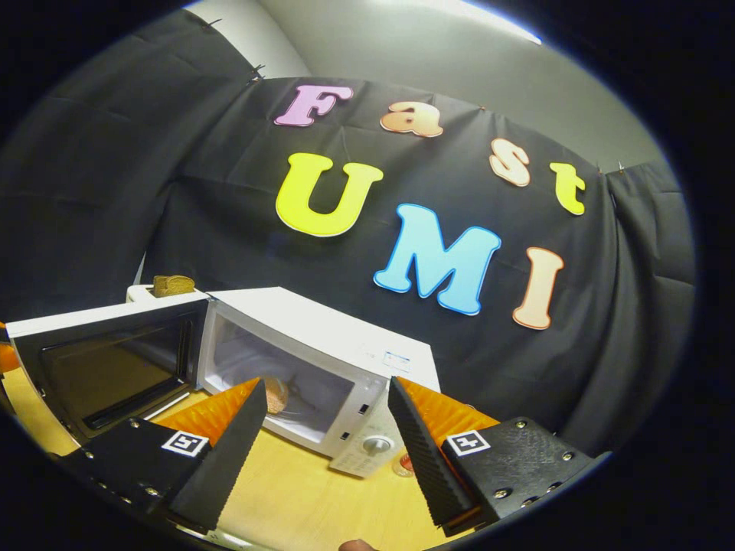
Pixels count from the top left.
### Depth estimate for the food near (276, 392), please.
39.0 centimeters or so.

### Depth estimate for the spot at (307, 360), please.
32.6 centimeters or so.

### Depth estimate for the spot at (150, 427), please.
4.7 centimeters or so.

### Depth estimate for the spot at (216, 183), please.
76.4 centimeters or so.

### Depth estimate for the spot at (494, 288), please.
71.3 centimeters or so.

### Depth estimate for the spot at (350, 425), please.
30.9 centimeters or so.

